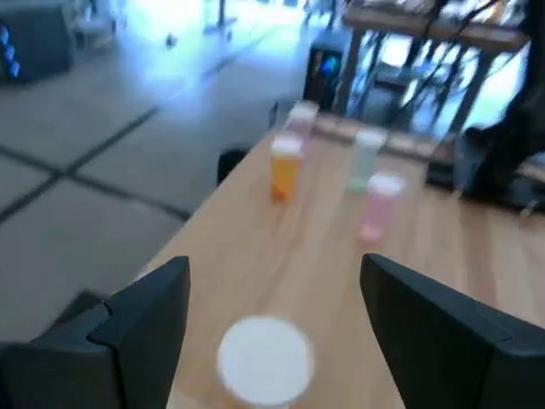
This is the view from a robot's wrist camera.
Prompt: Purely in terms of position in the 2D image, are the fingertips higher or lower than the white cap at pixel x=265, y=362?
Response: Higher.

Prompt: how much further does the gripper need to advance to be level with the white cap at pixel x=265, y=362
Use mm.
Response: About 89 mm.

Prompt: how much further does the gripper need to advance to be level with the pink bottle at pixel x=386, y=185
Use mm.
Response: About 189 mm.

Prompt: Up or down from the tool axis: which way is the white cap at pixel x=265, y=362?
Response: Down.

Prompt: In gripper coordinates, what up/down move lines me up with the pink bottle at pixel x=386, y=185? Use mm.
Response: 29 mm down.

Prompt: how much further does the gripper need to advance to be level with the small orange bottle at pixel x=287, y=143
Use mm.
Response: About 245 mm.

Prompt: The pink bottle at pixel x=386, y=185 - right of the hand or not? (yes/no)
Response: Yes.

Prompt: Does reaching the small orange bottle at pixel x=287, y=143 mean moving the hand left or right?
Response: Right.

